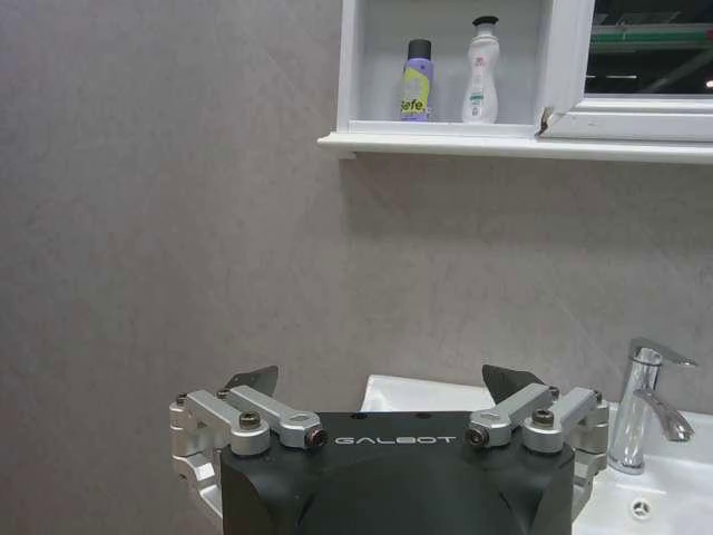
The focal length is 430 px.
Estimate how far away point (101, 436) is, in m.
0.846
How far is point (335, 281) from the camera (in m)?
0.726
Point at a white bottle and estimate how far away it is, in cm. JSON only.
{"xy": [481, 95], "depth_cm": 57.8}
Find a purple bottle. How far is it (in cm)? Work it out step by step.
Pixel: (419, 66)
Edge pixels: (415, 120), (420, 39)
Size in the image = √((420 - 415)² + (120 - 39)²) = 81 px
True size ≈ 11.3 cm
Depth = focal length × true size / size in the image = 430 × 11.3 / 81 = 60.0 cm
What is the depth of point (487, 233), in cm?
67.4
